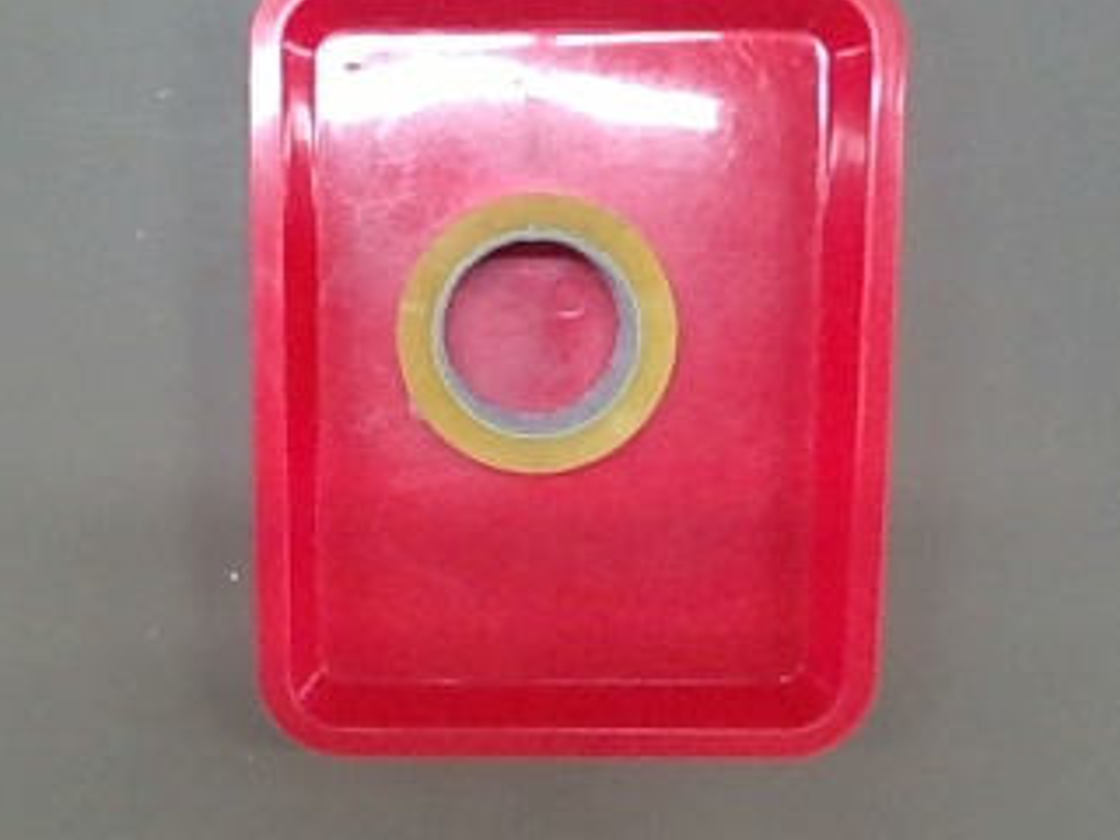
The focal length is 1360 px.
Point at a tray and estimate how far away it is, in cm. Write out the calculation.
Location: (341, 593)
Edge pixels: (253, 355), (894, 355)
Size in pixels = 894 − 253 = 641 px
True size ≈ 26.1 cm
Depth = focal length × true size / size in pixels = 1360 × 26.1 / 641 = 55.4 cm
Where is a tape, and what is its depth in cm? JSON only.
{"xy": [540, 435], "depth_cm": 57.5}
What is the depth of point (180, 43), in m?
0.57
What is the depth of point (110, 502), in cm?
59.1
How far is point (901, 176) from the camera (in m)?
0.54
